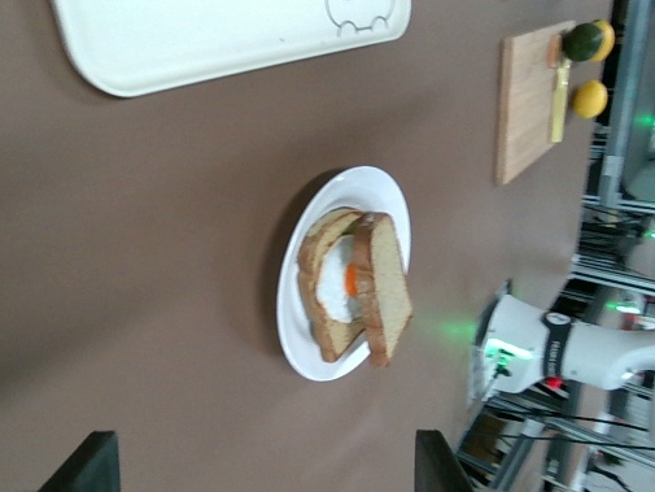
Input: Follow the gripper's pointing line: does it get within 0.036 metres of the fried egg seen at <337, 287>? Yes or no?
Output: No.
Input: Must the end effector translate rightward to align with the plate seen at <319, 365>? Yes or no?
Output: Yes.
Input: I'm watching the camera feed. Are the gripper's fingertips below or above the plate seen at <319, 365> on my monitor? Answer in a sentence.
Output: The gripper's fingertips appear below the plate seen at <319, 365> in the picture.
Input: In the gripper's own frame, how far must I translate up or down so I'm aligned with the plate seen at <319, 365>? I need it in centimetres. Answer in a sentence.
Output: The up/down offset of the plate seen at <319, 365> from the tool axis, in the end effector's frame, is 8.5 centimetres down.
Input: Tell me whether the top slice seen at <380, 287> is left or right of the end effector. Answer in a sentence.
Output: From the hand's current position, the top slice seen at <380, 287> is to the right.
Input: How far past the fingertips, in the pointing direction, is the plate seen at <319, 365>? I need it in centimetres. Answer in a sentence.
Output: Projected onto the approach axis, the distance from the fingertips to the plate seen at <319, 365> comes to 34.5 centimetres.
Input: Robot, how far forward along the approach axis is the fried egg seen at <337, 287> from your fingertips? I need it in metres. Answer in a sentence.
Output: Measured along the approach axis, the fingertips are short of the fried egg seen at <337, 287> by 0.332 metres.
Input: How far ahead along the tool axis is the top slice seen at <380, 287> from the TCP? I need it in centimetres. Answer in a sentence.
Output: For the fingertips to be even with the top slice seen at <380, 287>, the arm must advance 33.2 centimetres.
